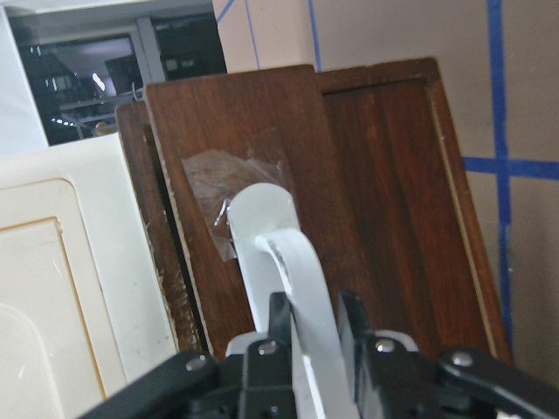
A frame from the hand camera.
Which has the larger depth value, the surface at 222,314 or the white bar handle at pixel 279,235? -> the surface at 222,314
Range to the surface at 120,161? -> 22.4 centimetres
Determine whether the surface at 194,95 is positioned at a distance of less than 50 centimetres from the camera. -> yes
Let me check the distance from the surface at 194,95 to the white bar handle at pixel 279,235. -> 8.8 centimetres
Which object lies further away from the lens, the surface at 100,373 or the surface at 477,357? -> the surface at 100,373
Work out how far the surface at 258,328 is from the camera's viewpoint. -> 16.8 centimetres
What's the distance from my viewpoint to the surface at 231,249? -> 18.8 centimetres
